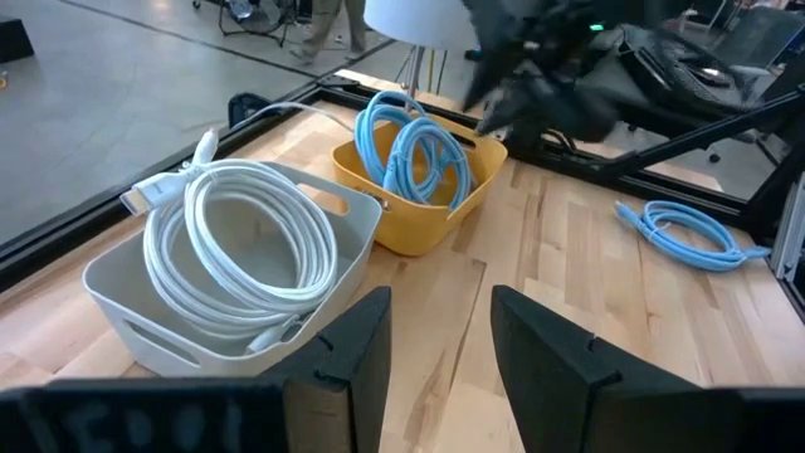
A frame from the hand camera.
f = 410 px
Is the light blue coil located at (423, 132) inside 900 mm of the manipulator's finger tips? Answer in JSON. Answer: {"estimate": true}
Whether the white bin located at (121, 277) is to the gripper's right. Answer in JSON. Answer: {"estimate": false}
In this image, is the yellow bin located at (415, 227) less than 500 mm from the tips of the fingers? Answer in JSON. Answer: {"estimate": true}
